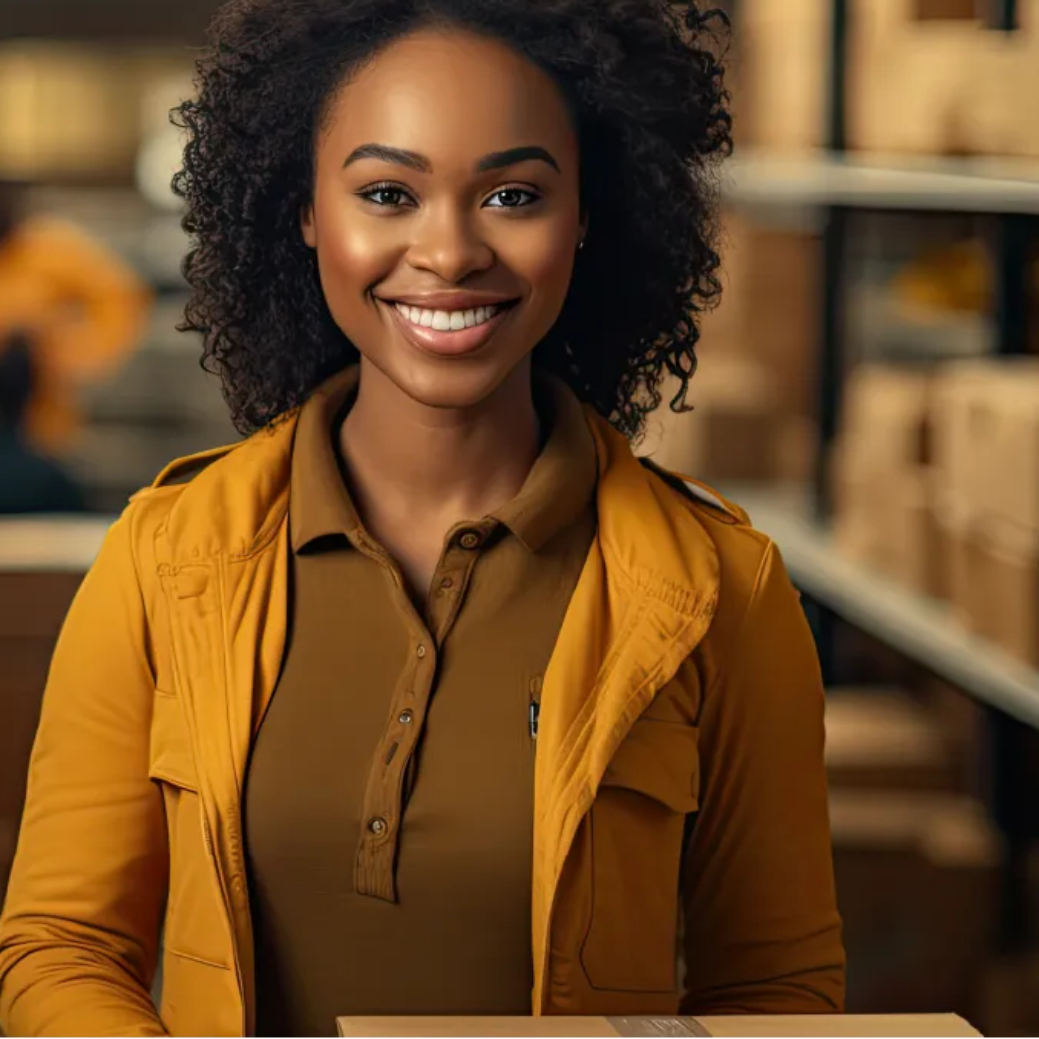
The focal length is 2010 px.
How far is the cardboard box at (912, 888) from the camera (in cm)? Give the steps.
Opposite edges: (912, 791), (912, 1011)
Real size: about 36.8 cm
Size in pixels = 1011 - 791 = 220 px
Distance from the camera = focal length * real size / size in pixels = 2010 * 36.8 / 220 = 336.2 cm
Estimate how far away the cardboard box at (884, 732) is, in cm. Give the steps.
Opposite edges: (824, 749), (959, 749)
Real size: about 23.9 cm
Size in pixels = 959 - 824 = 135 px
Distance from the camera = focal length * real size / size in pixels = 2010 * 23.9 / 135 = 355.8 cm
